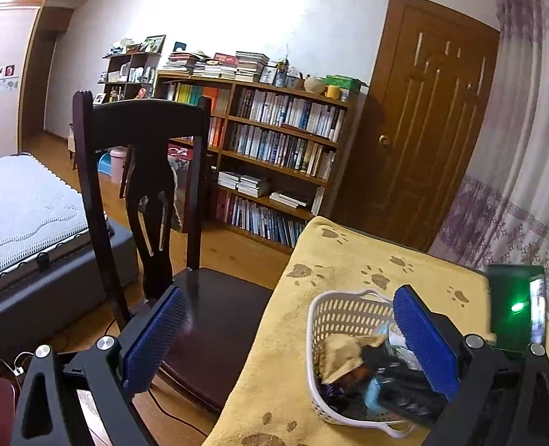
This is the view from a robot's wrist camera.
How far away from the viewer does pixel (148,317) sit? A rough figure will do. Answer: The depth is 8 cm.
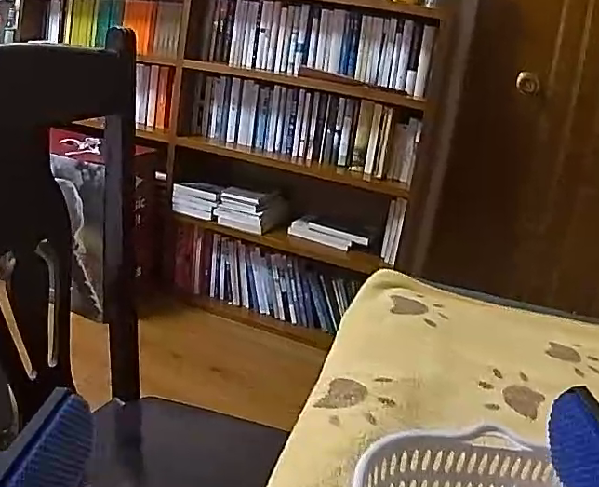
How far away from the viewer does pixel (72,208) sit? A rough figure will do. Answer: The depth is 170 cm.
